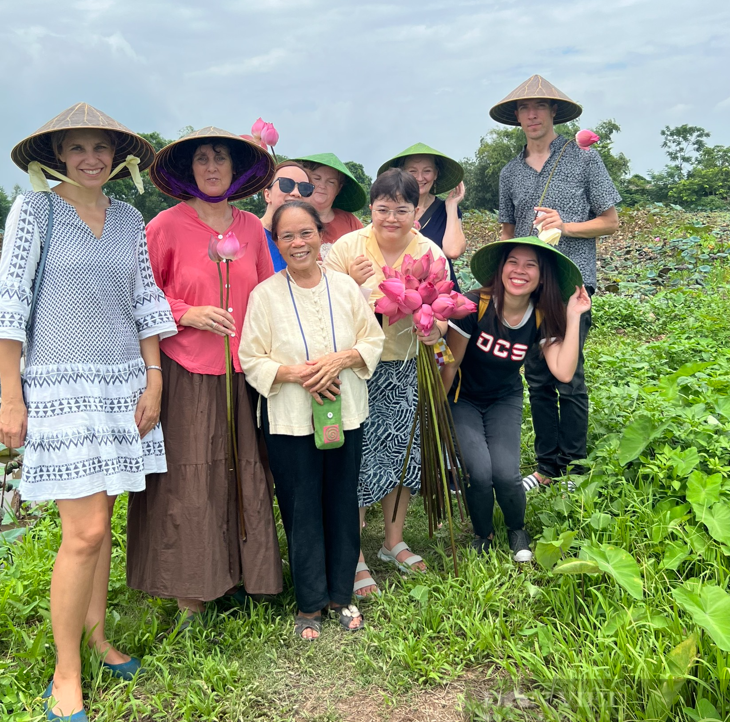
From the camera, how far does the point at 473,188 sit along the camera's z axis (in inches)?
1218

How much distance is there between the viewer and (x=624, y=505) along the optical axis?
114 inches

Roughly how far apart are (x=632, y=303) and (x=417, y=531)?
540 centimetres

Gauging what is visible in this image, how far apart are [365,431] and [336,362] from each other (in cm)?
52

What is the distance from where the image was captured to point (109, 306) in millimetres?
2124

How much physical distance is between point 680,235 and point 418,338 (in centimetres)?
1145

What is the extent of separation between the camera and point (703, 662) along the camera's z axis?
194 cm

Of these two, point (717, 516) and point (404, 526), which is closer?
point (717, 516)

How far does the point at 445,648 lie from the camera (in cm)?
241

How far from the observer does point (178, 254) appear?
2.43m

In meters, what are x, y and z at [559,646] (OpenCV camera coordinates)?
(0.69, 1.02, 2.26)

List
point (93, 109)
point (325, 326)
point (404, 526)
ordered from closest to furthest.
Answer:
1. point (93, 109)
2. point (325, 326)
3. point (404, 526)

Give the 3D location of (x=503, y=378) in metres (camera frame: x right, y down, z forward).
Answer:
(0.66, 0.08, 3.03)

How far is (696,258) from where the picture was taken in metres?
10.2

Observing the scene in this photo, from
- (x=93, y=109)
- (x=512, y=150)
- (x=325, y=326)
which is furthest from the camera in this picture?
(x=512, y=150)

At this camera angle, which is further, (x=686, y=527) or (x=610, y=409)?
(x=610, y=409)

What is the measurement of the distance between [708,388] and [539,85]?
182 cm

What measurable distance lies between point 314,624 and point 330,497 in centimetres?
52

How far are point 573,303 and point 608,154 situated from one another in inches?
1288

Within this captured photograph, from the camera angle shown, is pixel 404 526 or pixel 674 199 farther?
pixel 674 199

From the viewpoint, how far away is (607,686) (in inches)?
81.1

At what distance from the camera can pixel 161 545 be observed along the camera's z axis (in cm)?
248

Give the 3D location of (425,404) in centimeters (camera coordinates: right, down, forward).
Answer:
(26, 19, 274)
